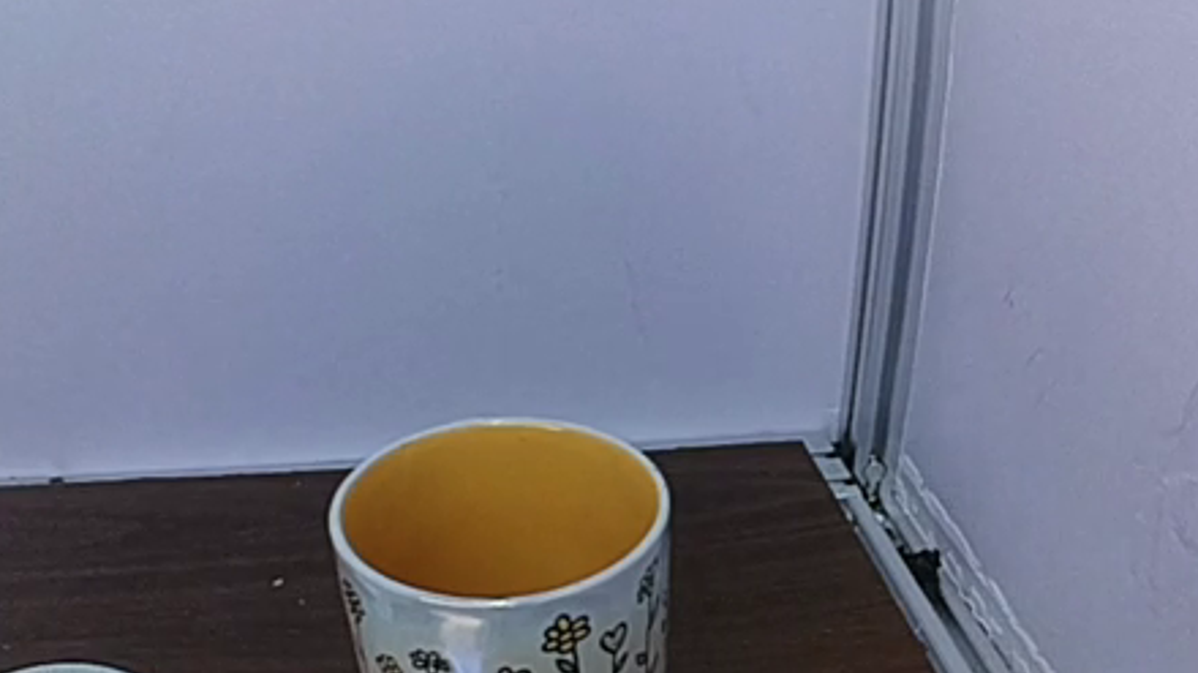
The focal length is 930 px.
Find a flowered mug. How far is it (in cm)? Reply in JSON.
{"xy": [499, 546], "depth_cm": 27.4}
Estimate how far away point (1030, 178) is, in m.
0.374
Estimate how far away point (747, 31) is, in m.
0.436
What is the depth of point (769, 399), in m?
0.532
